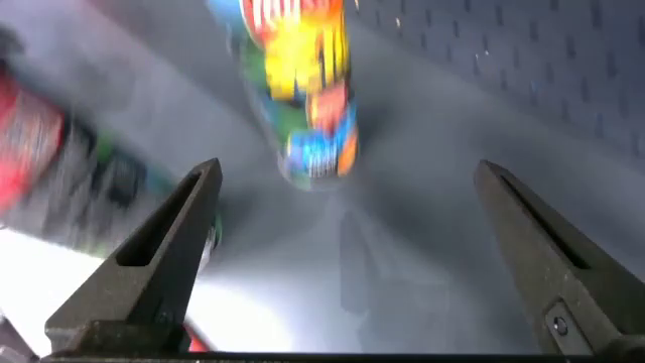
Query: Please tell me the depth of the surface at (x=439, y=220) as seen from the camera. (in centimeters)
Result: 23 centimeters
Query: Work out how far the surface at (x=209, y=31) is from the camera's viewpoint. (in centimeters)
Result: 34 centimeters
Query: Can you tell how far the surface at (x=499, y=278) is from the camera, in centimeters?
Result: 21 centimeters
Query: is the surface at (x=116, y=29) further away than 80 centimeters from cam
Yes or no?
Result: no
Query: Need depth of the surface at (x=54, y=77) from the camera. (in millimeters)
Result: 327 millimeters
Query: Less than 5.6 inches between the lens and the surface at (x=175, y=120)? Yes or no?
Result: no
